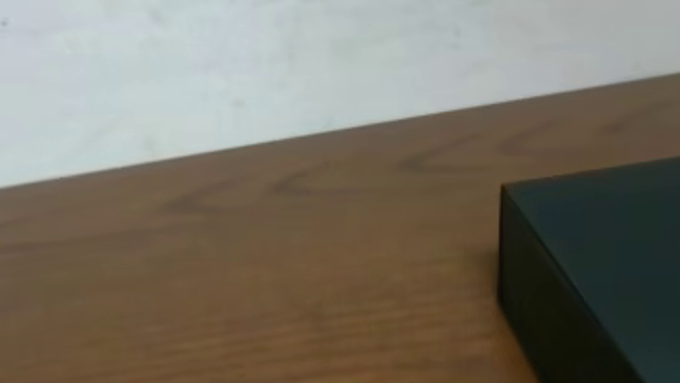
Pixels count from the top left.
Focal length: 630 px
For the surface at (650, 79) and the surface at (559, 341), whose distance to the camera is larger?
surface at (650, 79)

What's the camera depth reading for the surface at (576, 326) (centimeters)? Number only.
25.0

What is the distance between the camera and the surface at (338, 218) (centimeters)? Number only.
47.7

